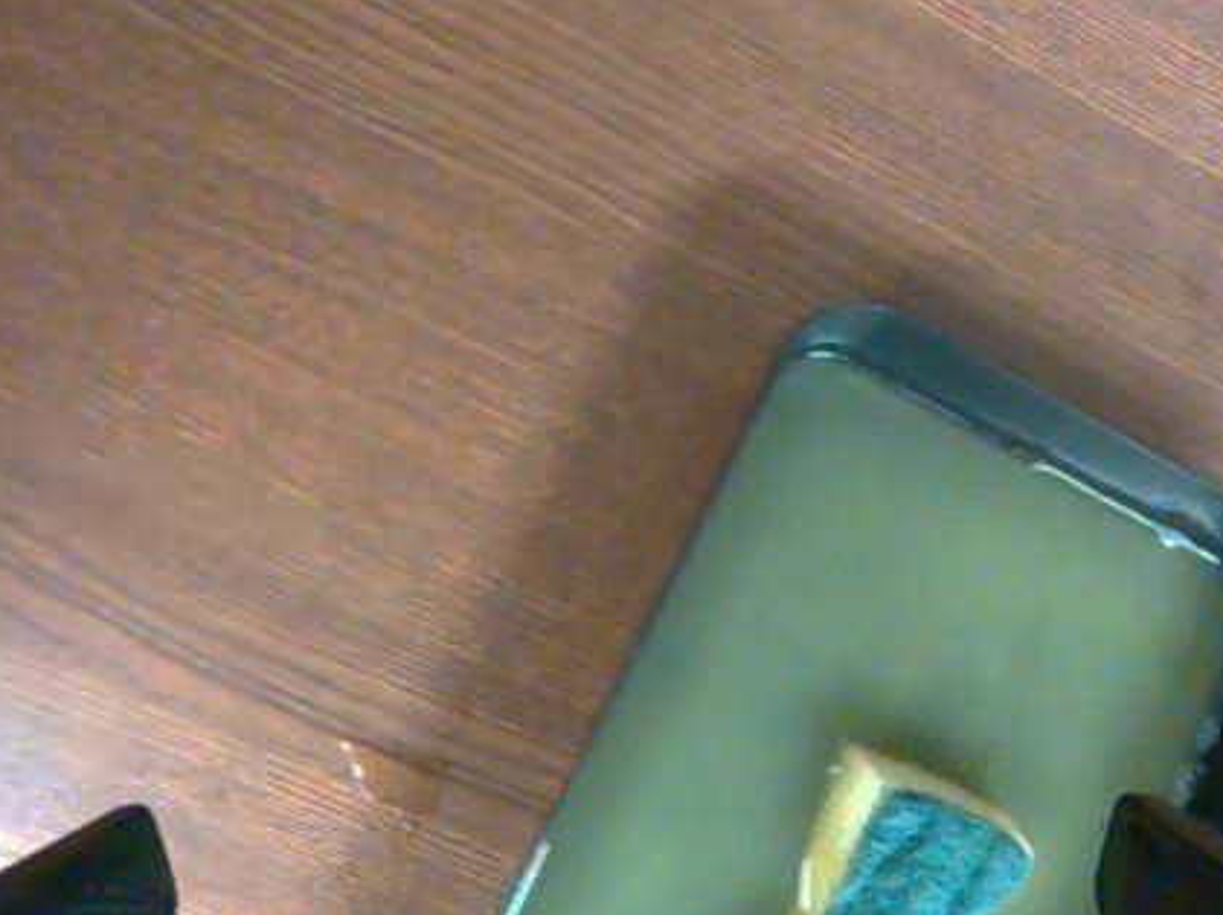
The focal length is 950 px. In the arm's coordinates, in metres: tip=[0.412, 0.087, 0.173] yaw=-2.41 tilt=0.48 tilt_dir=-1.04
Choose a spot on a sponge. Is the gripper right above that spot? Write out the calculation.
Sponge: at (919, 855)
Where the gripper would land: (576, 642)
Error right in the image ≈ 0.093 m
Error up in the image ≈ -0.057 m
Image right, in the arm's axes = (cos(yaw), sin(yaw)) = (cos(-2.41), sin(-2.41)) = (-0.744, -0.668)
Image up, in the arm's axes = (-sin(yaw), cos(yaw)) = (0.668, -0.744)
Move = error right × image right + error up × image up = 0.093 × (-0.744, -0.668) + (-0.057) × (0.668, -0.744) = (-0.107, -0.020) m
Goal = tip + move = (0.412, 0.087) + (-0.107, -0.020) = (0.305, 0.067) m
Length of the move = √((-0.107)² + (-0.020)²) = 0.109 m
Lined up (within 0.02 m)? 0.109 ≥ 0.02, so no
